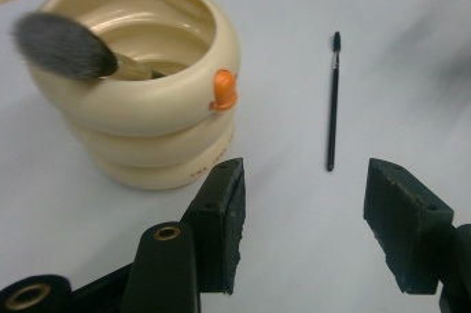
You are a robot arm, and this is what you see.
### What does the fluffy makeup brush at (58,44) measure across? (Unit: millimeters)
18 mm

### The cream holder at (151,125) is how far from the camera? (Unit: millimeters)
140 mm

